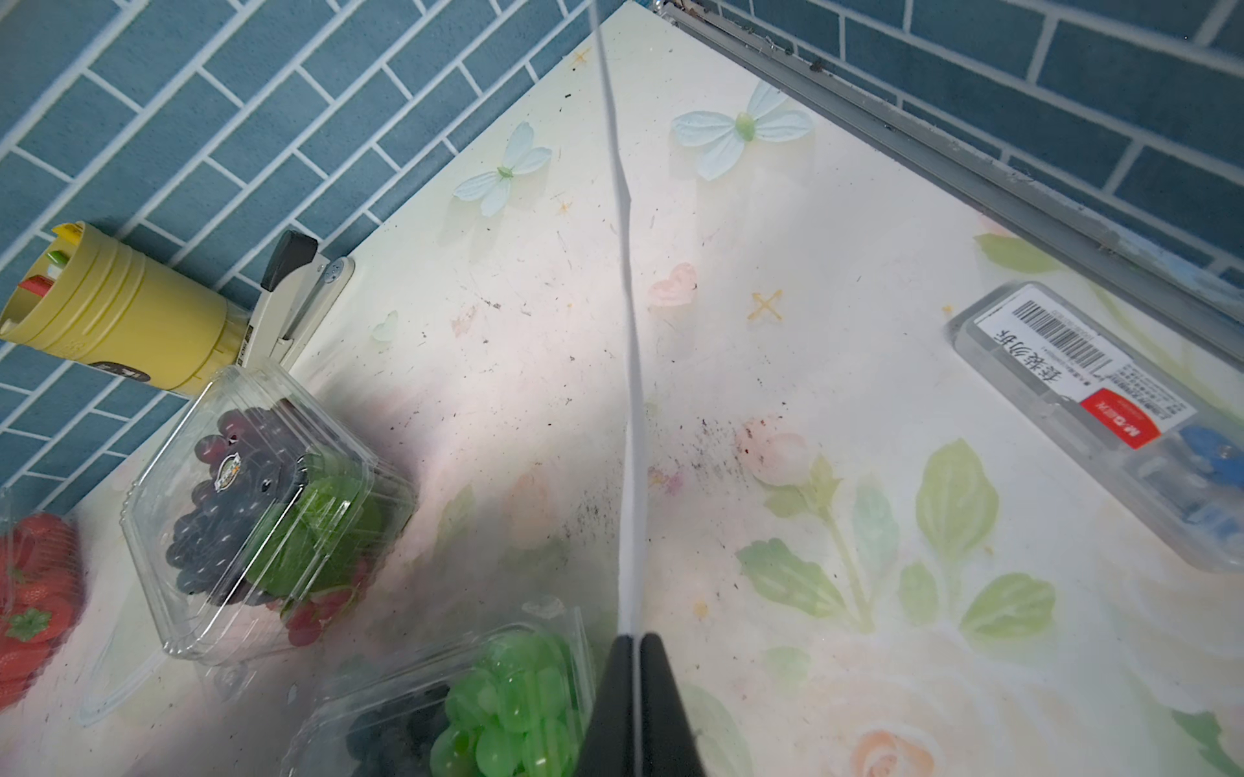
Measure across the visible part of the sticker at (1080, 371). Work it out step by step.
Physical size ≈ 3.2 cm
Edge pixels: (1061, 396), (1107, 338)
Size in the image = √((1107 - 1061)² + (396 - 338)²) = 74 px
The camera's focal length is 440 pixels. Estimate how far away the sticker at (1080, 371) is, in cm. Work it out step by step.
Distance from the camera = focal length · physical size / size in the image = 440 · 3.2 / 74 = 19.0 cm
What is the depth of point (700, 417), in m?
0.27
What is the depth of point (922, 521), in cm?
21.0
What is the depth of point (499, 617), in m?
0.28
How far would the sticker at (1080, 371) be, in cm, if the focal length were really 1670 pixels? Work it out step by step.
Distance from the camera = focal length · physical size / size in the image = 1670 · 3.2 / 74 = 72.2 cm
